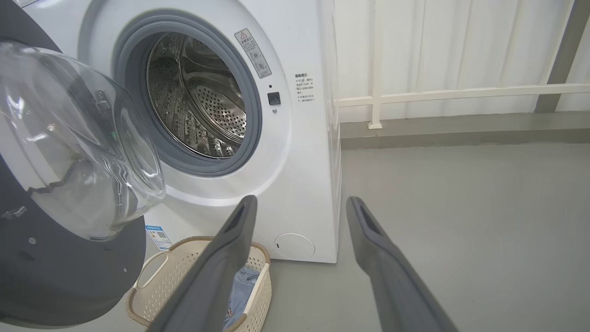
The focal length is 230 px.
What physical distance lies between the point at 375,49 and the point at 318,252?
0.960 metres

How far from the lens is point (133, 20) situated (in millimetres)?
377

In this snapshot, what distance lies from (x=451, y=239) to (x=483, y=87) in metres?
0.851

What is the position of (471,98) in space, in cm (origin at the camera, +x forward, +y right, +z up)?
(113.3, 91.6, 34.3)

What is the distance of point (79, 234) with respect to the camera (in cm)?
24.4

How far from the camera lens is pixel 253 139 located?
1.512 feet

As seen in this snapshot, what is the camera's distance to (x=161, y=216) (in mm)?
633

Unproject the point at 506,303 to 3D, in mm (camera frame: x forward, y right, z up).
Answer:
(456, 456, -298)

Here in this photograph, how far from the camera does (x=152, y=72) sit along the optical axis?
517mm

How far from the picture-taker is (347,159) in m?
1.125

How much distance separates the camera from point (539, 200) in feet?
2.274

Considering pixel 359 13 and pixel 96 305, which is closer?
pixel 96 305

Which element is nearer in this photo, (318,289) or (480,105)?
(318,289)

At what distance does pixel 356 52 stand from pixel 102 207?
1.164 meters

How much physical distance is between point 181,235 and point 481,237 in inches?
33.79

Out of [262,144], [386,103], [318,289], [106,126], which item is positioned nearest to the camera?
[106,126]

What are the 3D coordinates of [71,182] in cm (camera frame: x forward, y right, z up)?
(23.8, -24.6, -1.9)

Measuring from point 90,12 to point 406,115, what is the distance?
133.3 centimetres

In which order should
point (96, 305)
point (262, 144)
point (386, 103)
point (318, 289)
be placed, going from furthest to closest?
point (386, 103), point (318, 289), point (262, 144), point (96, 305)

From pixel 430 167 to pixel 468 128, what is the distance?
342mm

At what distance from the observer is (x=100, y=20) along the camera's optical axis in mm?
385

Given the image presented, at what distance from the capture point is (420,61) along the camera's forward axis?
3.449ft
